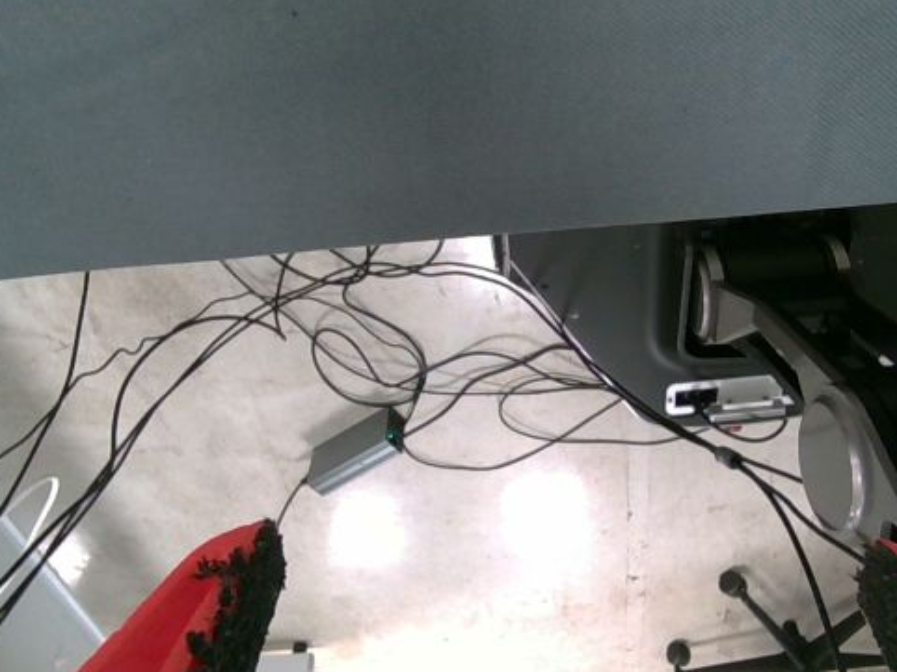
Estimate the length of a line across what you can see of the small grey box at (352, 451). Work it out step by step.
Physical size ~ 22.4 cm
Endpoints: (306, 478), (405, 422)
Apparent size = sqrt((405 - 306)**2 + (478 - 422)**2) = 114 px
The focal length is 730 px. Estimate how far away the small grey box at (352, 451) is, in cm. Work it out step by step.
Distance from the camera = focal length * physical size / apparent size = 730 * 22.4 / 114 = 143.4 cm
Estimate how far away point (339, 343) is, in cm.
132.4
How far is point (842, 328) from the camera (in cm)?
79.5
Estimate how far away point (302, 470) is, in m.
1.532
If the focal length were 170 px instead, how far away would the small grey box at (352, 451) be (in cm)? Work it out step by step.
Distance from the camera = focal length * physical size / apparent size = 170 * 22.4 / 114 = 33.4 cm
